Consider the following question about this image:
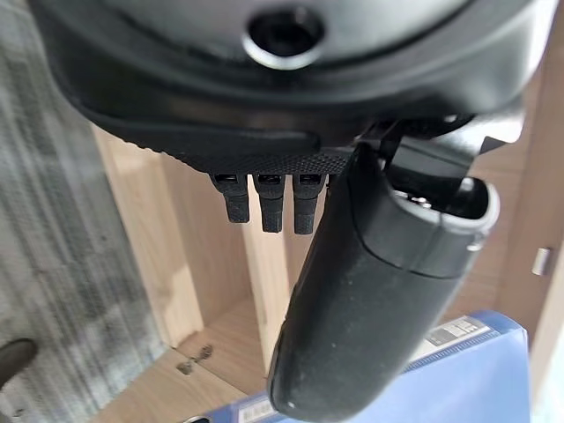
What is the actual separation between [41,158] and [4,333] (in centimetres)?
38.2

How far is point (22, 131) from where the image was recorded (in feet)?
1.779

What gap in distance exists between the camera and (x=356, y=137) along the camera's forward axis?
60 mm

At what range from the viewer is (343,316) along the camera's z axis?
0.064 m

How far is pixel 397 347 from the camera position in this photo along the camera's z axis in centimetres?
6.6

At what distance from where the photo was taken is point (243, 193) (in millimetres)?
149

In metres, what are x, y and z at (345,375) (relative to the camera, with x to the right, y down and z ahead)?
(0.014, 0.042, 0.073)

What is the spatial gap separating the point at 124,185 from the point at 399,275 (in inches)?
28.23

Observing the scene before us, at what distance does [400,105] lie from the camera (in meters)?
0.047

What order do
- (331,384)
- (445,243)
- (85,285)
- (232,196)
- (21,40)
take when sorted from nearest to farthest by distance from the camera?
(445,243), (331,384), (232,196), (21,40), (85,285)

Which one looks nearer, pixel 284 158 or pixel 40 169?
pixel 284 158

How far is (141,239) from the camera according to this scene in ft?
2.221

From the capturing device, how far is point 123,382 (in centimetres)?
65.3

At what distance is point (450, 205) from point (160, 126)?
6.3 centimetres

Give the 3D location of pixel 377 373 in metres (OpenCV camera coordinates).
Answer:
(0.022, 0.040, 0.071)

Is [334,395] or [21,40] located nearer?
[334,395]

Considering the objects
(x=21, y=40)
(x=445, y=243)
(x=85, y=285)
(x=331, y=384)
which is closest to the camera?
(x=445, y=243)

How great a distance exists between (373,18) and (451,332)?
0.206 meters

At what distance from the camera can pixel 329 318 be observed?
0.217ft

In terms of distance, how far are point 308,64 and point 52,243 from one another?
31.30 inches

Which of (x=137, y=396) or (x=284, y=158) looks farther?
(x=137, y=396)

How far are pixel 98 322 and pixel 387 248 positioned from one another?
886mm

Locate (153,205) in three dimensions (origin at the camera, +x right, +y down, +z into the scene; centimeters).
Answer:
(-36.1, -4.2, 68.7)
